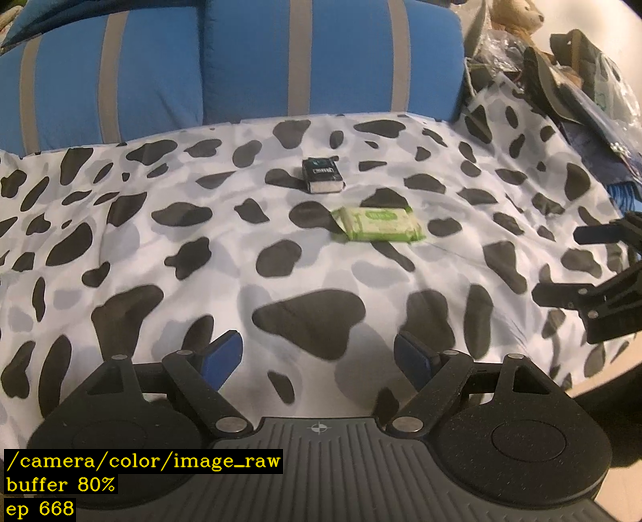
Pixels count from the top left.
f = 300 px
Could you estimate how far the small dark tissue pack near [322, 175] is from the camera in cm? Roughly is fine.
42 cm
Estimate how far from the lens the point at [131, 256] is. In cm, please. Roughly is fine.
30 cm
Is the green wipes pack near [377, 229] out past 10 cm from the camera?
Yes
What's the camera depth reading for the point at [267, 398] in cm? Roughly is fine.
23 cm
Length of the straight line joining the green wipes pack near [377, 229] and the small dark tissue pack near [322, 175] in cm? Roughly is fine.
13 cm
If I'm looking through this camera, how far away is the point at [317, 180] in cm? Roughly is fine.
42 cm
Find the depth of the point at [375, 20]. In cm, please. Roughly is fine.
46 cm
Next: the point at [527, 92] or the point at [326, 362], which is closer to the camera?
The point at [326, 362]
